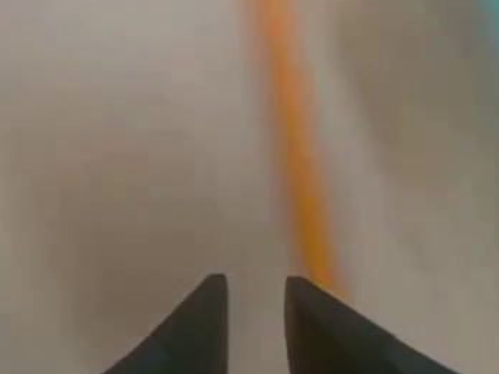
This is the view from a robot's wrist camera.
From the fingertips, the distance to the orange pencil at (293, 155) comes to 0.044 m.
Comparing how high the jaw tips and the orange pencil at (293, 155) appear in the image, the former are lower.
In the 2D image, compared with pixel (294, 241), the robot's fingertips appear lower.
